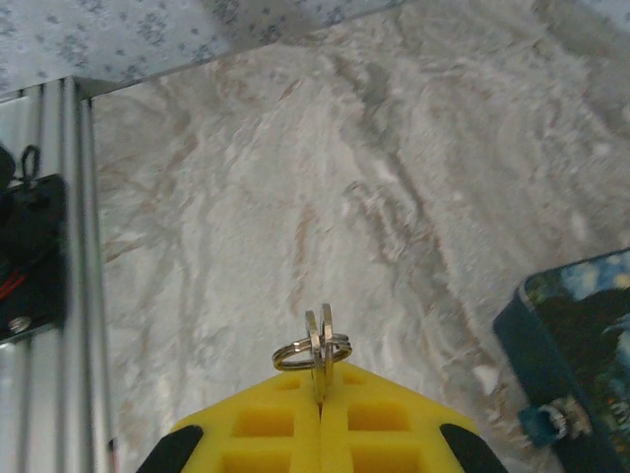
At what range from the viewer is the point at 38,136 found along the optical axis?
1.666 ft

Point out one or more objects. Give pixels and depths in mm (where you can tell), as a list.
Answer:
- metal rail (73,247): 401 mm
- dark blue painted box (576,345): 237 mm
- small padlock (551,419): 252 mm
- key (317,347)

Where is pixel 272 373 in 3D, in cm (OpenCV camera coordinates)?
(-3.7, 11.3, 31.8)

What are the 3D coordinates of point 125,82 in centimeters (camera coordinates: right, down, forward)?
(-30.6, -24.8, 61.2)

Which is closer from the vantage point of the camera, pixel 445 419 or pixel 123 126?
pixel 445 419

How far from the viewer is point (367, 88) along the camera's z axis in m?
0.498

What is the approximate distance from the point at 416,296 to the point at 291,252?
12.5cm

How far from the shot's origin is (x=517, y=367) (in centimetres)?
29.4

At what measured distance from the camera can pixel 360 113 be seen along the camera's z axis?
47.4 centimetres

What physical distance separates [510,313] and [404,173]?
191 millimetres

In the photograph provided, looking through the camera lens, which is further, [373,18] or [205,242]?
[373,18]

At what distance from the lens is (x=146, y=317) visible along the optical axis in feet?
1.163

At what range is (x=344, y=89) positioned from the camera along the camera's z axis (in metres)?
0.501

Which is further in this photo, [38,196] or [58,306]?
[38,196]

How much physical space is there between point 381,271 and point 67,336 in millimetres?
296

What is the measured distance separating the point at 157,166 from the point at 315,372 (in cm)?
44.4

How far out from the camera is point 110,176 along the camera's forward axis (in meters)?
0.456

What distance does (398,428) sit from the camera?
7.1 cm
